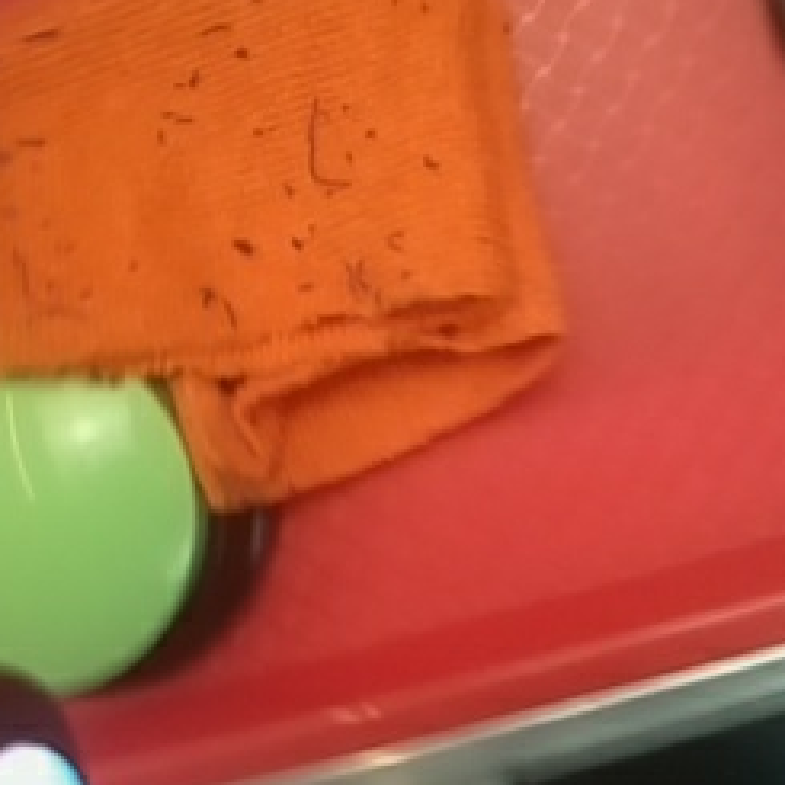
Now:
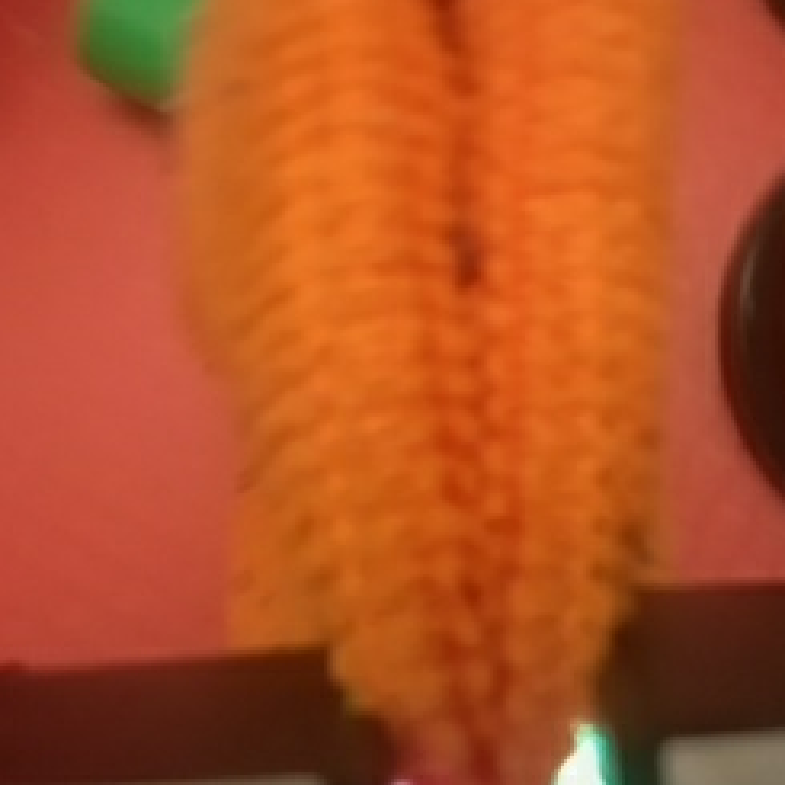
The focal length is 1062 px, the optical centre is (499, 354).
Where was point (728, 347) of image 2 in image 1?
out of view
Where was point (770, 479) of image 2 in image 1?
out of view
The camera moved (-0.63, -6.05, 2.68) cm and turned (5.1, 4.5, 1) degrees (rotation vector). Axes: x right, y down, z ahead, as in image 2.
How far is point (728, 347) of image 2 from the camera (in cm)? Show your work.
In image 1: out of view, so can't triangulate
Depth ≈ 20.0 cm
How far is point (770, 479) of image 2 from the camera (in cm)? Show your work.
In image 1: out of view, so can't triangulate
Depth ≈ 20.2 cm
